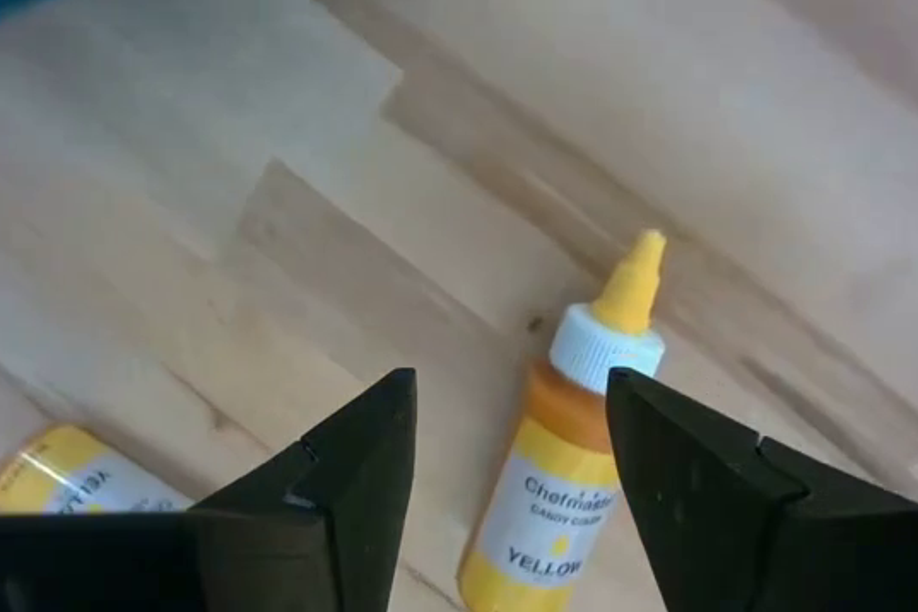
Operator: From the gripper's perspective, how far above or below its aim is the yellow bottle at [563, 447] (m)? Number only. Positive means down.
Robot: +0.028
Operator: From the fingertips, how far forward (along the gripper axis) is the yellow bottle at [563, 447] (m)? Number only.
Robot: 0.024
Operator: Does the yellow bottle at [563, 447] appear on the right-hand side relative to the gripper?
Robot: yes
